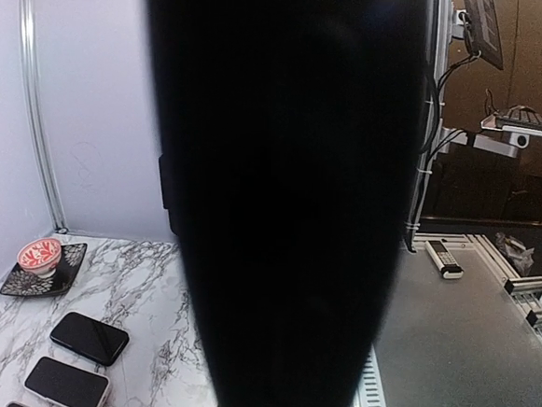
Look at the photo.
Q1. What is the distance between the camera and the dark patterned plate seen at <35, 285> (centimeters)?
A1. 54.9 cm

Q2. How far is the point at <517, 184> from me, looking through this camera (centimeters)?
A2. 241.6 cm

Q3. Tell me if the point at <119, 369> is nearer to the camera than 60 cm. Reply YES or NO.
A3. YES

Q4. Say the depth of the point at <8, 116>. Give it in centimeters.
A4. 60.1 cm

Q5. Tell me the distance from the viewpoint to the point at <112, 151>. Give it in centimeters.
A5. 74.5 cm

